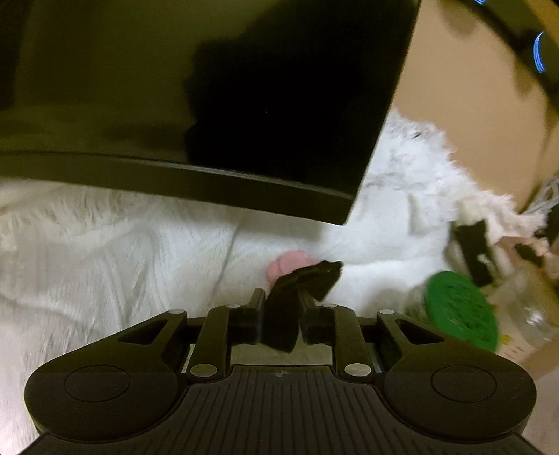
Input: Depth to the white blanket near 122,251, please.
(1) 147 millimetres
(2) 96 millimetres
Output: (1) 147 millimetres
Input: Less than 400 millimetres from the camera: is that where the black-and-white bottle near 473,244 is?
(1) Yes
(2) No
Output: (1) Yes
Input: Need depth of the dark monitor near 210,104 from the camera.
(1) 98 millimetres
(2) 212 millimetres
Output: (1) 98 millimetres
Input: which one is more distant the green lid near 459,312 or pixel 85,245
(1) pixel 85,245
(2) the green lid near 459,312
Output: (1) pixel 85,245
